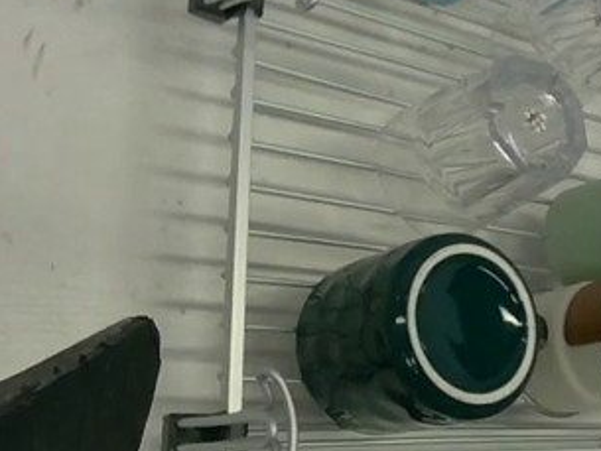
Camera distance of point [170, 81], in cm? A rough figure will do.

Close to 44 centimeters.

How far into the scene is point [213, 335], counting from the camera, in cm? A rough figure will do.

Point [213, 335] sits about 41 centimeters away.

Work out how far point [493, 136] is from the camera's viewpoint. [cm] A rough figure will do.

Somewhere near 36 centimeters.

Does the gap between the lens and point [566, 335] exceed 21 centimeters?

yes

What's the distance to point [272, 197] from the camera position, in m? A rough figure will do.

Approximately 0.45 meters.

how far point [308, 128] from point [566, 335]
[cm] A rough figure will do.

About 19 centimeters.

